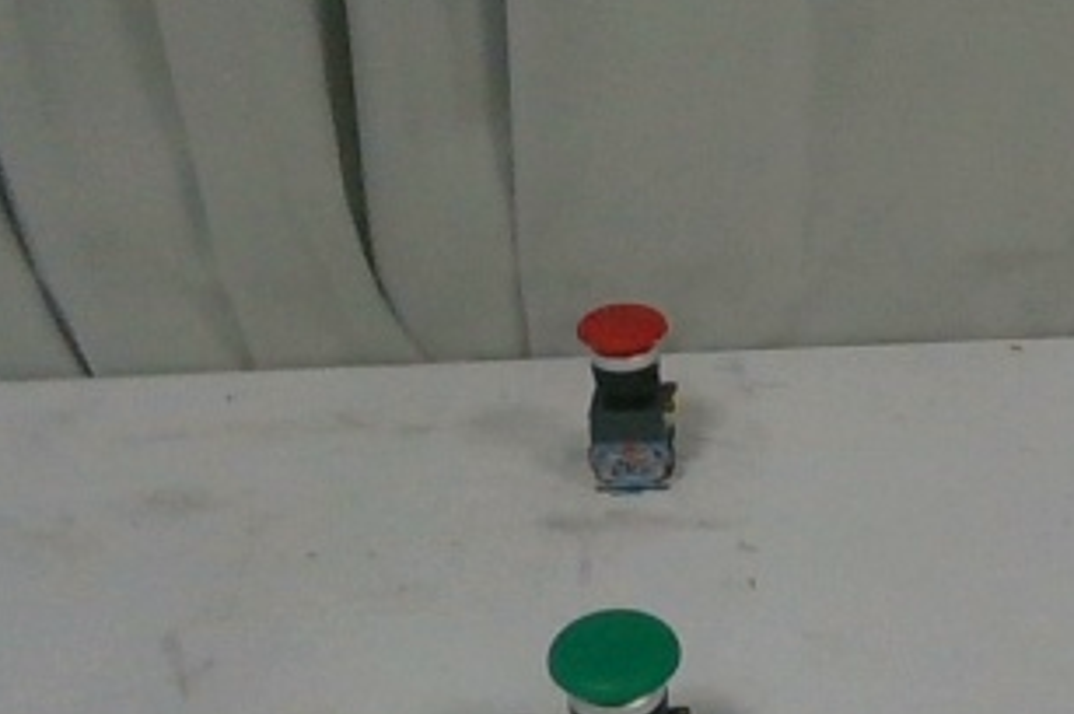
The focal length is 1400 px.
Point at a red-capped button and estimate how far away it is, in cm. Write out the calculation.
Position in the image: (617, 334)
Edge pixels: (578, 330), (666, 330)
Size in pixels = 666 - 578 = 88 px
Physical size: about 3.7 cm
Distance = focal length * physical size / size in pixels = 1400 * 3.7 / 88 = 58.9 cm
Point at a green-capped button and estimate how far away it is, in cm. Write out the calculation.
Position in the image: (617, 659)
Edge pixels: (550, 658), (680, 658)
Size in pixels = 680 - 550 = 130 px
Physical size: about 3.7 cm
Distance = focal length * physical size / size in pixels = 1400 * 3.7 / 130 = 39.8 cm
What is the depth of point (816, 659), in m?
0.511
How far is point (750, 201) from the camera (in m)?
0.662
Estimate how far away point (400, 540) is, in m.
0.585
